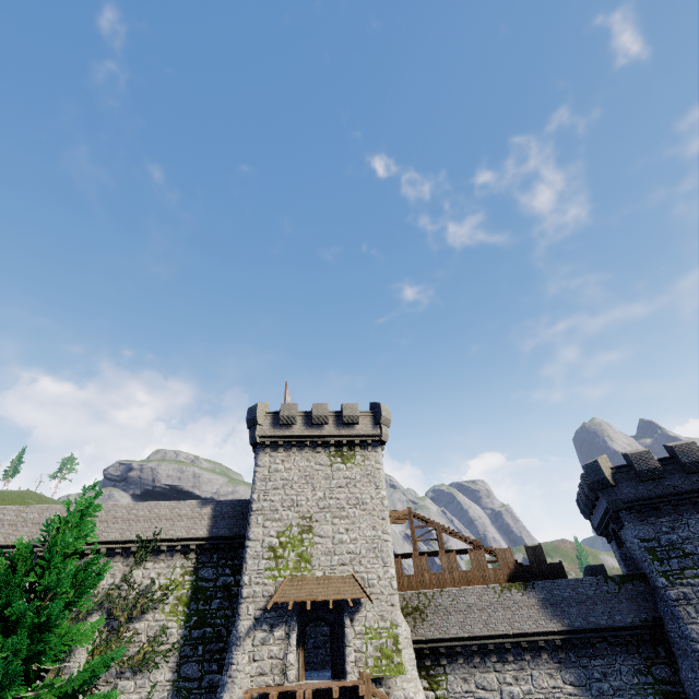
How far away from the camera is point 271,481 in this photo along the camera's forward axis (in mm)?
25734

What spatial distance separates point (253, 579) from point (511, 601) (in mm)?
16666

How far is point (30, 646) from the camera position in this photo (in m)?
6.90

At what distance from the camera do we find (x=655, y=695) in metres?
19.6

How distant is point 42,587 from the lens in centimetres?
744

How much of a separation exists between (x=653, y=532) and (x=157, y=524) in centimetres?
3331

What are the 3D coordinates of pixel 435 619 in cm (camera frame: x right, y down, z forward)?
(559, 1763, 2280)

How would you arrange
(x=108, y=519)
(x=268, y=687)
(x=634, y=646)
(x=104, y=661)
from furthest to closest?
(x=108, y=519)
(x=634, y=646)
(x=268, y=687)
(x=104, y=661)

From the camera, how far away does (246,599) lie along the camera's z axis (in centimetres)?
2123

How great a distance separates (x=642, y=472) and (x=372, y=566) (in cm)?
1885

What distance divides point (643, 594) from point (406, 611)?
48.5ft

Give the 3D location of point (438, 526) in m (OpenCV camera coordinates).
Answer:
(6.94, 13.84, 27.25)

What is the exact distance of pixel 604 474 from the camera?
23828mm

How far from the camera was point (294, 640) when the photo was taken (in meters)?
20.1

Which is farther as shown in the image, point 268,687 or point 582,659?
point 582,659

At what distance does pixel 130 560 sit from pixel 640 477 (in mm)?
34962

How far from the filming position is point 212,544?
25.2 m

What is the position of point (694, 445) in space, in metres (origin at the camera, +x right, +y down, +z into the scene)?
(22.40, 6.21, 22.72)

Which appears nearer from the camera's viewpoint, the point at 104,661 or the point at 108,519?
the point at 104,661

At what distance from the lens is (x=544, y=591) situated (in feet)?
74.6

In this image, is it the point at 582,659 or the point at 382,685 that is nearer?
the point at 382,685

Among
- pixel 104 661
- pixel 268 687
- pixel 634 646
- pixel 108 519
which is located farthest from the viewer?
pixel 108 519

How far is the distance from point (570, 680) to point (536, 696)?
2194mm
